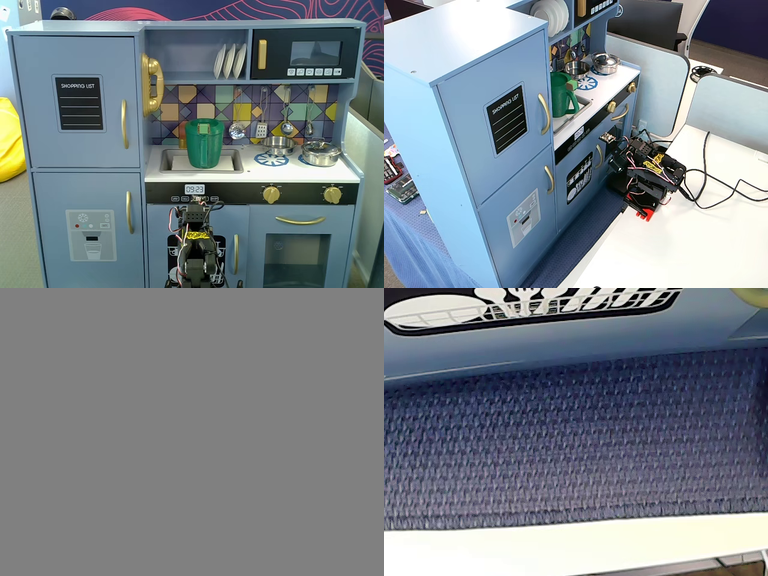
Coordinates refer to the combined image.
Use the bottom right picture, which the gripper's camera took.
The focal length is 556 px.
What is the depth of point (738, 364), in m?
0.250
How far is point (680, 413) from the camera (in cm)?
25.3
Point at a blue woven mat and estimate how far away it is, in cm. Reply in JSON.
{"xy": [512, 439], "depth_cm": 25.7}
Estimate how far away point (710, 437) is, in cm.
25.4
